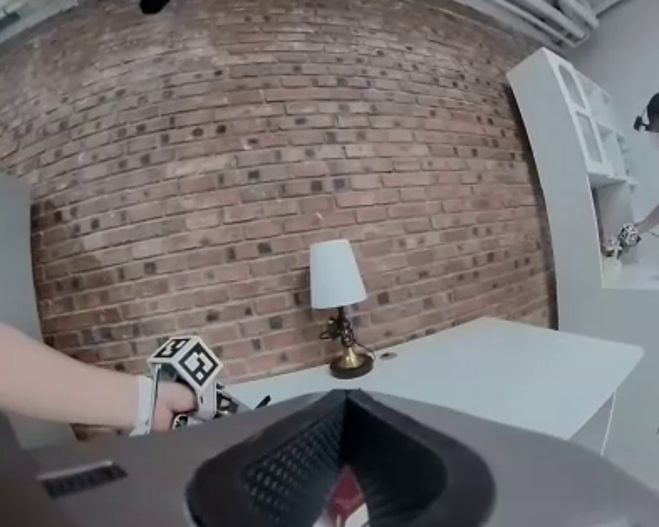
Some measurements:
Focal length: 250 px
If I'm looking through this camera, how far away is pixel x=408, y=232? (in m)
~0.876m
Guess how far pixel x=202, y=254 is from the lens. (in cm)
~73.4cm
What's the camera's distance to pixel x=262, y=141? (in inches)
~30.7in
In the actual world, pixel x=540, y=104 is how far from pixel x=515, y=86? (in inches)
~7.4in
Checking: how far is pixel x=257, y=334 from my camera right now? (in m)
~0.759m
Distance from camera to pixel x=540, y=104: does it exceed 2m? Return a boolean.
false
